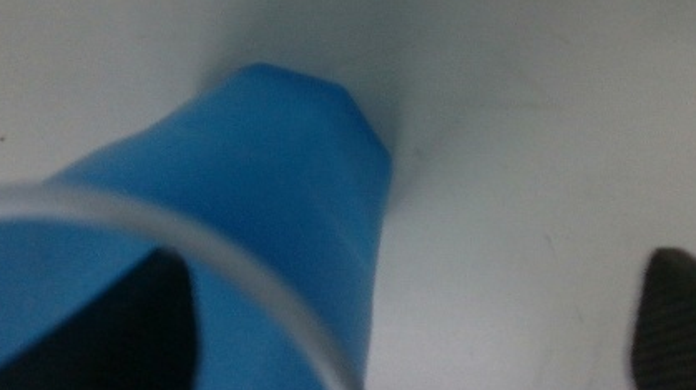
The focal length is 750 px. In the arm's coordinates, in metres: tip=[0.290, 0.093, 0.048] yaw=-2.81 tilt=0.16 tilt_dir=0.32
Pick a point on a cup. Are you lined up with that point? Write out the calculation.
Cup: at (241, 244)
Going straight down, the gripper lands at: (433, 201)
Error right in the picture ≈ -0.027 m
Error up in the picture ≈ 0.011 m (as if seen from straight overhead; perspective puts the point's pixel below the landing spot)
Picture right, in the arm's axes = (cos(yaw), sin(yaw)) = (cos(-2.81), sin(-2.81)) = (-0.946, -0.326)
Picture up, in the arm's axes = (-sin(yaw), cos(yaw)) = (0.326, -0.946)
Move = error right × picture right + error up × picture up = -0.027 × (-0.946, -0.326) + 0.011 × (0.326, -0.946) = (0.029, -0.002) m
Goal = tip + move = (0.290, 0.093) + (0.029, -0.002) = (0.319, 0.091) m
Distance to move = √(0.029² + (-0.002)²) = 0.029 m
Lined up (within 0.02 m)? 0.029 ≥ 0.02, so no
